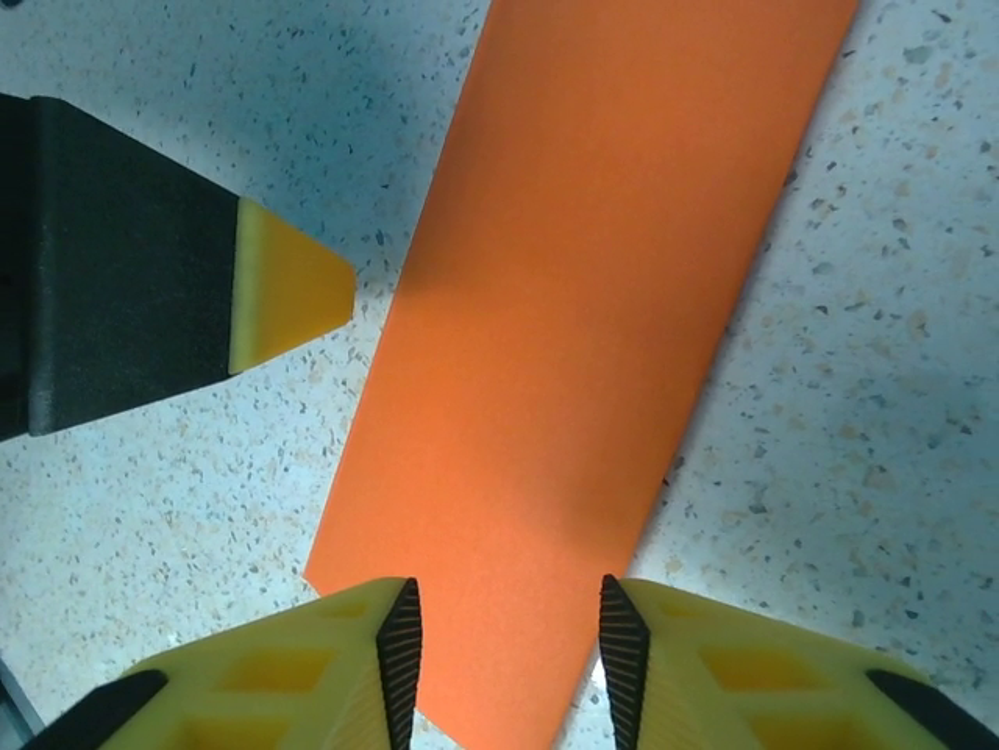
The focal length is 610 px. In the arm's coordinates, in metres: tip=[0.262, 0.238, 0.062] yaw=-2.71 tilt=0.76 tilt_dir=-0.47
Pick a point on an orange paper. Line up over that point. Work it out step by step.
Orange paper: at (622, 139)
Where the gripper would land: (632, 554)
Offset right in the picture: about 0.001 m
Offset up in the picture: about 0.098 m
Picture right, in the arm's axes = (cos(yaw), sin(yaw)) = (cos(-2.71), sin(-2.71)) = (-0.908, -0.418)
Picture up, in the arm's axes = (-sin(yaw), cos(yaw)) = (0.418, -0.908)
Move = offset right * picture right + offset up * picture up = 0.001 * (-0.908, -0.418) + 0.098 * (0.418, -0.908) = (0.040, -0.089) m
Target = tip + move = (0.262, 0.238) + (0.040, -0.089) = (0.302, 0.149) m
Length of the move = sqrt(0.040^2 + (-0.089)^2) = 0.098 m
Lined up to begin with (within 0.02 m)? 0.098 >= 0.02, so no
